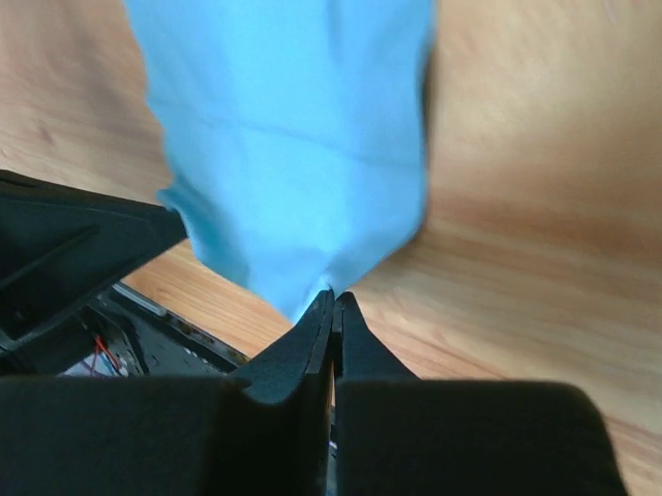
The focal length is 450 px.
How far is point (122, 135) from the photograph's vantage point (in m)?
0.238

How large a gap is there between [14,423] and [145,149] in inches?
8.61

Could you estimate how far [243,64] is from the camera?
0.500 feet

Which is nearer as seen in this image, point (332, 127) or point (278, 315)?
point (332, 127)

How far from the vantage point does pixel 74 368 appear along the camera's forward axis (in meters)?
0.451

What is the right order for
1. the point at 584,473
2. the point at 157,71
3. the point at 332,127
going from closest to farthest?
the point at 584,473 < the point at 332,127 < the point at 157,71

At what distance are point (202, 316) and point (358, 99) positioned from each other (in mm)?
197

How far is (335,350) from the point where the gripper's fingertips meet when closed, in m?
0.052

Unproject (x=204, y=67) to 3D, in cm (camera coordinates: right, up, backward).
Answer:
(-4.7, 6.7, -16.6)

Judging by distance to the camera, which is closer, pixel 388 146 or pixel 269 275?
pixel 388 146

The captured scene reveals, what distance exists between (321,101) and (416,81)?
0.035m

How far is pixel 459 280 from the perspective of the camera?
5.33 inches

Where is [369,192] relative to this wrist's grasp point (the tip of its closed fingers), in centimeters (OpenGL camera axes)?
(1.0, 3.6, 1.1)

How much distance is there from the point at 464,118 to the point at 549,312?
5.8 cm

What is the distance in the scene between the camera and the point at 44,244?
187 millimetres

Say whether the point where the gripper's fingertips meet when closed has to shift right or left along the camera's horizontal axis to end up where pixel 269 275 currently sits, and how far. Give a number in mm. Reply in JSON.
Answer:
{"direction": "left", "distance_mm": 29}

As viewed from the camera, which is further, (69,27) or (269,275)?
(69,27)

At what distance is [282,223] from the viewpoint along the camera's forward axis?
0.179m

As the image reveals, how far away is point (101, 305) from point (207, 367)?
0.468 ft

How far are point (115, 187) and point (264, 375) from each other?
0.782ft

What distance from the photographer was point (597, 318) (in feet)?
0.364

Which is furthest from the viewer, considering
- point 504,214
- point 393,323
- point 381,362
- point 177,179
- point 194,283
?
point 194,283

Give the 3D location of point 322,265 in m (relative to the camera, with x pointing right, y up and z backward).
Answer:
(-0.003, -0.007, -0.174)

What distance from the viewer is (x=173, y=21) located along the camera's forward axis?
0.164 meters

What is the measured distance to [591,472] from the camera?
0.093 feet

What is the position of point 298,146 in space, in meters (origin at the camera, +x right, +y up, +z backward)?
(-0.011, 0.035, -0.153)

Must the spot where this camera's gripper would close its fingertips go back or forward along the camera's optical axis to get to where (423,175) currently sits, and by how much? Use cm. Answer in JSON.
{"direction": "back", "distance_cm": 2.4}
